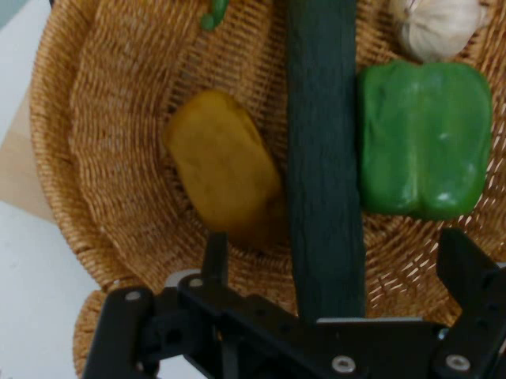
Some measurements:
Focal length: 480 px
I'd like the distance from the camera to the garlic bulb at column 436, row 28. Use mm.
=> Close to 261 millimeters.
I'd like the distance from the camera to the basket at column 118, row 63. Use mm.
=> Close to 277 millimeters.
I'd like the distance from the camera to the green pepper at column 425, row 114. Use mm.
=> Close to 231 millimeters.
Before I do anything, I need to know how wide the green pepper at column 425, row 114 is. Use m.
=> I'd estimate 0.061 meters.
